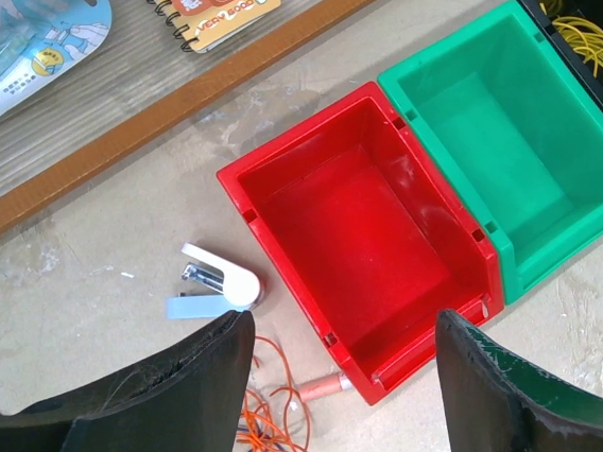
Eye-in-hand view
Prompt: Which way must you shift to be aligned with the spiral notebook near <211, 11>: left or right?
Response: Left

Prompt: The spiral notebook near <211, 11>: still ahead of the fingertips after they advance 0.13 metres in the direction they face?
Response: Yes

